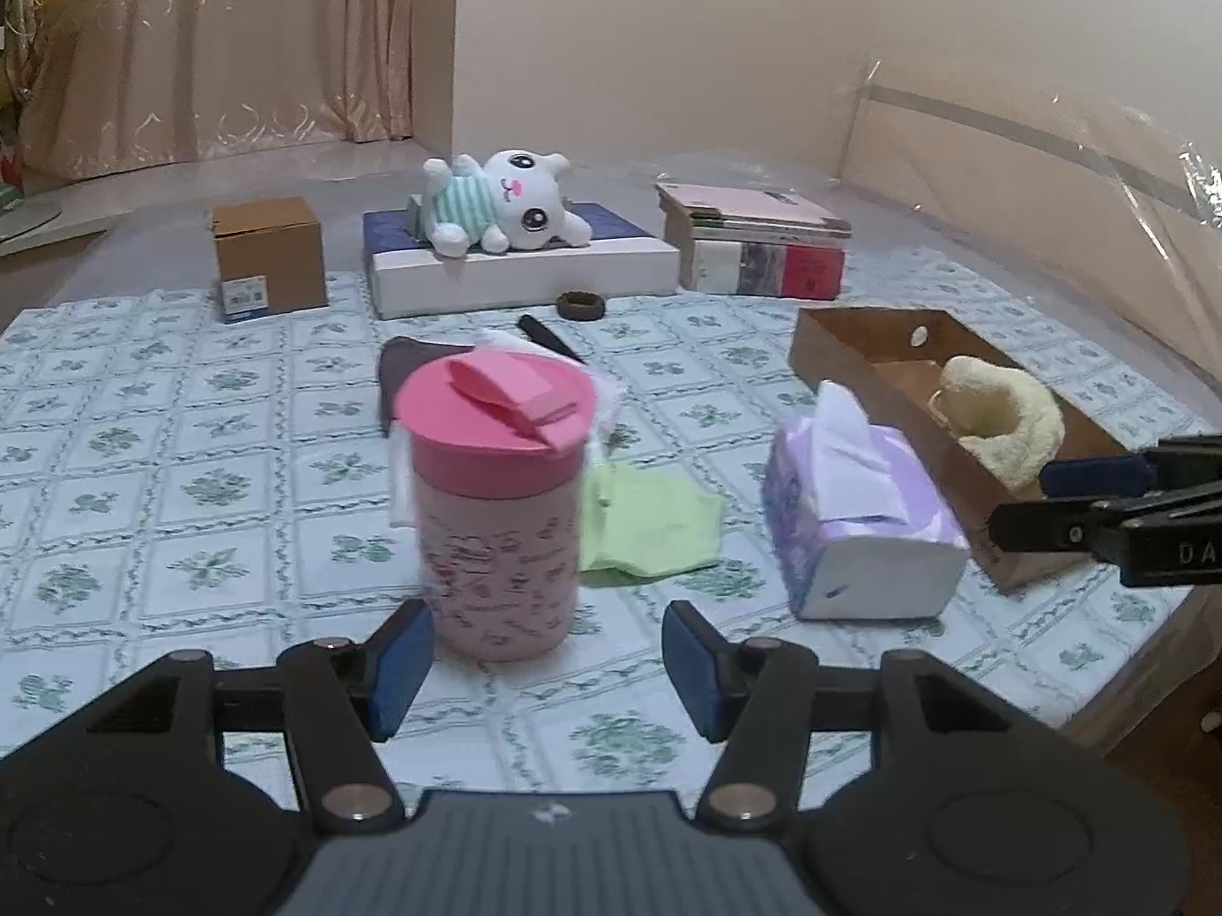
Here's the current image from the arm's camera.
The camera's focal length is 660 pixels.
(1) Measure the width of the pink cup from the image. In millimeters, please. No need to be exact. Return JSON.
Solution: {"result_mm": 80}
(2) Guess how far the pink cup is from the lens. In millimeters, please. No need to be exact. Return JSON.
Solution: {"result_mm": 277}
